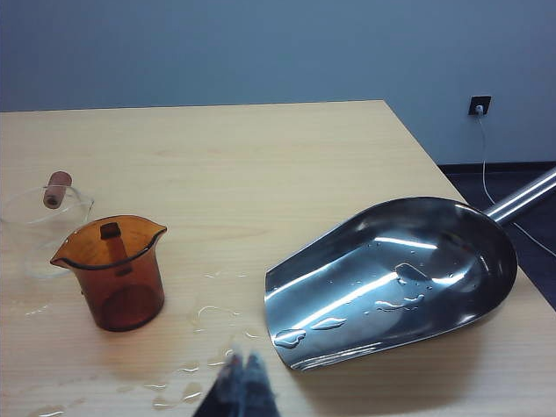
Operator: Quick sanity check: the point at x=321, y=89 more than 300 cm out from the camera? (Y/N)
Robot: N
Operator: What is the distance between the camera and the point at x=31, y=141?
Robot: 57 cm
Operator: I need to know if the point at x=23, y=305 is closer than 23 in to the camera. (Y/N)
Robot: Y
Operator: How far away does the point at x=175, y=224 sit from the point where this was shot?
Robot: 38 cm
